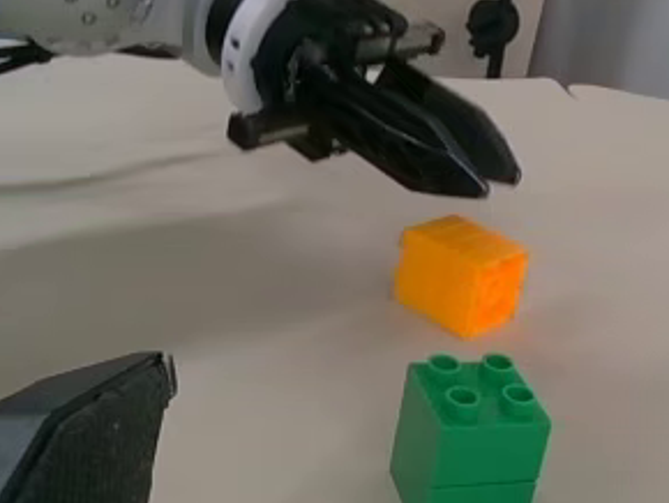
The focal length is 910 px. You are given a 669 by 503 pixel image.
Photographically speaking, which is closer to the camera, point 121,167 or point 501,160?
point 501,160

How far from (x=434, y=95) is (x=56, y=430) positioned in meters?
0.295

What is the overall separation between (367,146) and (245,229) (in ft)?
0.268

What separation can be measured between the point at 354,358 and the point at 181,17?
0.168 metres

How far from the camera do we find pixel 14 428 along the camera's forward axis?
0.245ft

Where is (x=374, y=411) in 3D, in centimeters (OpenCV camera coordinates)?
(1.3, 5.2, 29.4)

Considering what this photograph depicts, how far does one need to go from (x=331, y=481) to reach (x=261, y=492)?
0.020 meters

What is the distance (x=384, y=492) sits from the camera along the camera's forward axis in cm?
25.9

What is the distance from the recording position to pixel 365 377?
12.29 inches

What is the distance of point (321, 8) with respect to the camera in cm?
35.4

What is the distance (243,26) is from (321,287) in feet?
0.344

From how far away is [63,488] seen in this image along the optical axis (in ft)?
0.244

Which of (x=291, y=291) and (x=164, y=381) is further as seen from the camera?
(x=291, y=291)

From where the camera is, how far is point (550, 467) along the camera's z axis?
0.905 feet

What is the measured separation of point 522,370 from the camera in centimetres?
32.7

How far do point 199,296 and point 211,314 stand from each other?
1.3 cm

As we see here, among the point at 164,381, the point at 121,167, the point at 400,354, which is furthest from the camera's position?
the point at 121,167

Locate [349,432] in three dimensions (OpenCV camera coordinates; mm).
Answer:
(5, 57, 283)

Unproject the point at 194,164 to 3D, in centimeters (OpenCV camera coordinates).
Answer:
(-6.9, -4.3, 47.1)

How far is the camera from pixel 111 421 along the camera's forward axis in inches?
3.28

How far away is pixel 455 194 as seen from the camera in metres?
0.338

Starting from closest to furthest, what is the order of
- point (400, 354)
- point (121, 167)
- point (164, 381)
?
point (164, 381)
point (400, 354)
point (121, 167)

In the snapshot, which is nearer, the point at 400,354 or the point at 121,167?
the point at 400,354
